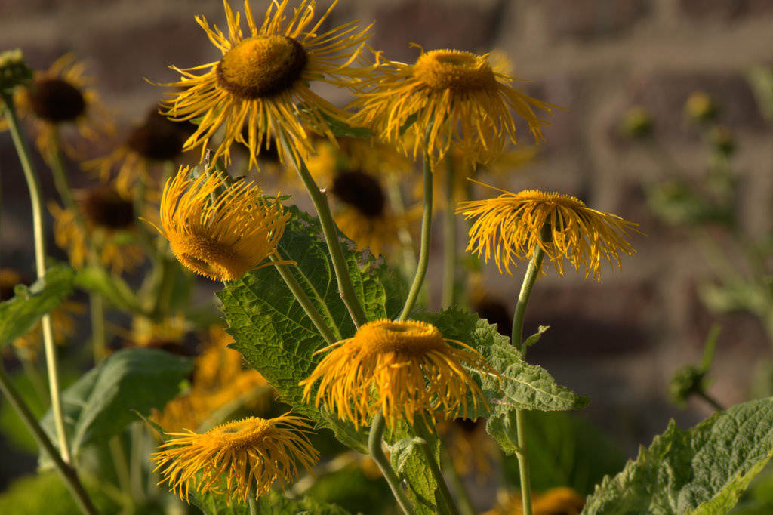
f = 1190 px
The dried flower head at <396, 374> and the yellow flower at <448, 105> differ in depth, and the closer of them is the dried flower head.
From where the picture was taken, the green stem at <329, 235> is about 41.8cm away.
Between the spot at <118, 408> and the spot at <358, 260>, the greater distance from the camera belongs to the spot at <118, 408>.
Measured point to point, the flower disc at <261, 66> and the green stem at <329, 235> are 6.4cm apart.
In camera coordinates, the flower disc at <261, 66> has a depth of 41.8cm.
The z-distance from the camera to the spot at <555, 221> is 43.9cm.
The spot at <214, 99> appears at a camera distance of 43.3cm.
